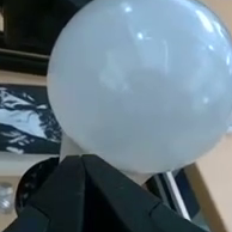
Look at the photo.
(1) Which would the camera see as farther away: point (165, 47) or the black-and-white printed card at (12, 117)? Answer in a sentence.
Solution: The black-and-white printed card at (12, 117) is farther.
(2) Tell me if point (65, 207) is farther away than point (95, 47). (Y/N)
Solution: N.
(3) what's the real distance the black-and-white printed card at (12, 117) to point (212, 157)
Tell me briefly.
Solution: Close to 276 mm.
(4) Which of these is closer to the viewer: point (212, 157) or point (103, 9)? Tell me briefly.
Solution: Closer: point (103, 9)
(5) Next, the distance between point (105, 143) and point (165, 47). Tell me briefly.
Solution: Somewhere around 37 mm.
